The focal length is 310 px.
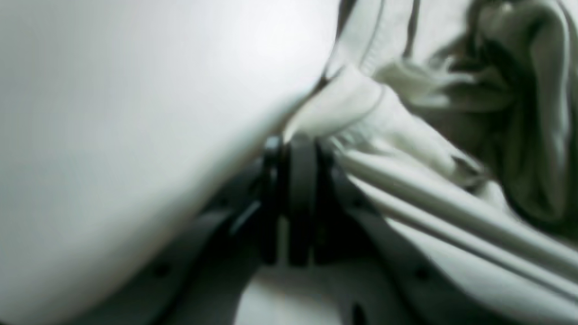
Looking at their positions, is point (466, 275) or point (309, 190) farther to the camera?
point (466, 275)

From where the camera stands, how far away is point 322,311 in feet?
0.51

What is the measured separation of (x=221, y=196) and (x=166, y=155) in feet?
0.18

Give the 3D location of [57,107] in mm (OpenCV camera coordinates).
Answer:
(-87, -21, 116)

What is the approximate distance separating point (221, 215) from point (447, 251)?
0.12m

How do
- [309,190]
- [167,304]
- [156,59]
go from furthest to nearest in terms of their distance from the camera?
[156,59], [309,190], [167,304]

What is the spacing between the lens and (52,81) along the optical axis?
0.380 ft

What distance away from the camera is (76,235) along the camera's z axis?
0.12 metres

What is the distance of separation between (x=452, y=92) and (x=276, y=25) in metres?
0.10

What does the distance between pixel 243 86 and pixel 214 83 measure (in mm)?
14

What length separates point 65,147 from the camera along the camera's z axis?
0.12 metres

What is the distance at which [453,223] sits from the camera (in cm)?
15.2

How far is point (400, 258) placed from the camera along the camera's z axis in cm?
6.6

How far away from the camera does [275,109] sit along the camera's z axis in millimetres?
153

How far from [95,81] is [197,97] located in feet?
0.13

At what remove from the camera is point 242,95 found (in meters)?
0.15

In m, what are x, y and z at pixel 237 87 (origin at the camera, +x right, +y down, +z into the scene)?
(-0.024, -0.035, 0.146)

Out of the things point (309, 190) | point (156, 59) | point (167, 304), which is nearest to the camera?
point (167, 304)

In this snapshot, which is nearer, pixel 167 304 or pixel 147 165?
pixel 167 304

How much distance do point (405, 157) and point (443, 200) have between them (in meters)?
0.03

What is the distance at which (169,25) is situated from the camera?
0.14 meters

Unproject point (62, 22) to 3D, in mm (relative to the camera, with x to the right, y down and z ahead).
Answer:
(-86, -53, 119)
